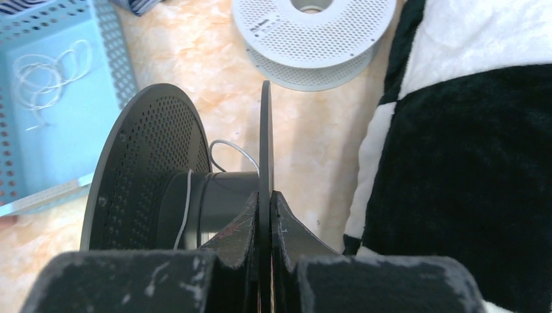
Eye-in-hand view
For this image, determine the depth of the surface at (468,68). approximately 21.4 cm
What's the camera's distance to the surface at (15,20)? approximately 40.3 cm
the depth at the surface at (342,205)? approximately 35.5 cm
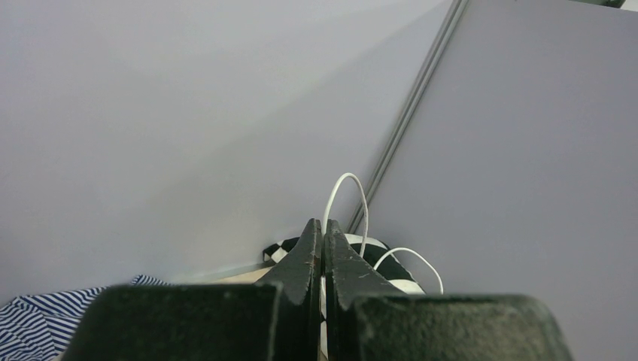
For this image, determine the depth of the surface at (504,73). approximately 83.8 cm
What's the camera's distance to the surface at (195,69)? approximately 60.7 cm
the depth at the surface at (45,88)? approximately 49.1 cm
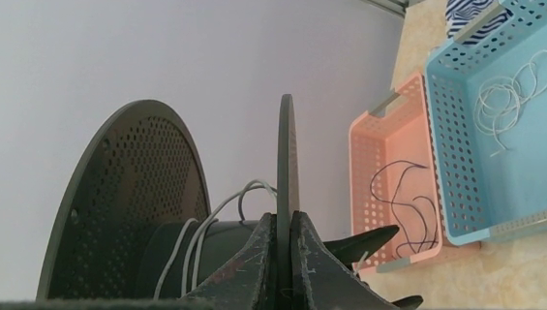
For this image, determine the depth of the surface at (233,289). approximately 8.0 cm
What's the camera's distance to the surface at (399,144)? approximately 78.8 cm
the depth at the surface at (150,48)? approximately 75.6 cm
